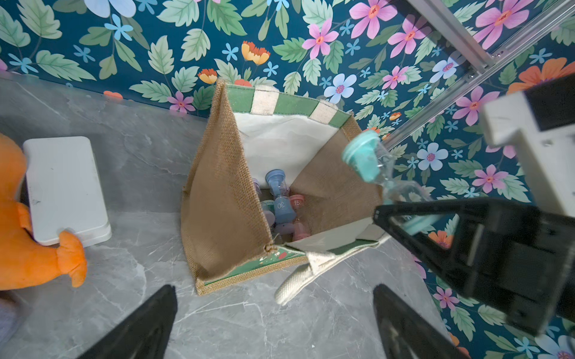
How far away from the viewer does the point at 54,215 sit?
9.43 inches

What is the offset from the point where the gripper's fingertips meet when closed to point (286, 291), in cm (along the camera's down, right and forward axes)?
(5.6, 0.8, 10.9)

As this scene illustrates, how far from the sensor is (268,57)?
17.01 inches

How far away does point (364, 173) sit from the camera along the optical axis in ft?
0.680

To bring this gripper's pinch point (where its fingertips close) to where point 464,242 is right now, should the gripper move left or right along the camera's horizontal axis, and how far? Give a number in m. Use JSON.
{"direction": "right", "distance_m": 0.123}

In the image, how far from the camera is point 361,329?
1.413 feet

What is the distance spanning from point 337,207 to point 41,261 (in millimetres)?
416

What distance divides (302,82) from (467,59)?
1.375ft

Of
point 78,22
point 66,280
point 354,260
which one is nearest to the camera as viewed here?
point 66,280

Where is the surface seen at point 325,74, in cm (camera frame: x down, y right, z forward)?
(-24.8, 11.8, 49.9)

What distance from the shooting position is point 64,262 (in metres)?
0.232

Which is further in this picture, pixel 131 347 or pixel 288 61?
pixel 288 61

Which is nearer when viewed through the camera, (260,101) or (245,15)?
(260,101)

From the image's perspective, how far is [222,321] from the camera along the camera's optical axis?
1.041 ft

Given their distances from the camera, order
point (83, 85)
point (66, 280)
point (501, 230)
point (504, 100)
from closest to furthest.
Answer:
point (501, 230) → point (504, 100) → point (66, 280) → point (83, 85)

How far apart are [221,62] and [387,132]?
0.629m

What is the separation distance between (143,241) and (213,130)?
0.213m

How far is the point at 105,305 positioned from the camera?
10.37 inches

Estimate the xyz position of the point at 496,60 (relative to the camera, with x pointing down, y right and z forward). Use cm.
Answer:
(-30.1, 58.4, 53.4)

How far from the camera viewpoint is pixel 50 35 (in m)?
0.325

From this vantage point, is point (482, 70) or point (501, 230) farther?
point (482, 70)

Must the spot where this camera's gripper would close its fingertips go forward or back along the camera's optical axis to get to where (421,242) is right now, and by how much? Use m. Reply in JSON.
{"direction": "forward", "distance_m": 0.060}

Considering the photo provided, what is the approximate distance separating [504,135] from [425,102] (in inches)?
25.82

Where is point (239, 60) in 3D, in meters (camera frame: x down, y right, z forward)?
(-0.238, -0.081, 0.424)

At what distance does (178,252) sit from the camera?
13.13 inches

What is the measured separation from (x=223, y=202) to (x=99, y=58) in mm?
390

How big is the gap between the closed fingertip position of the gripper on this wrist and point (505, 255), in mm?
130
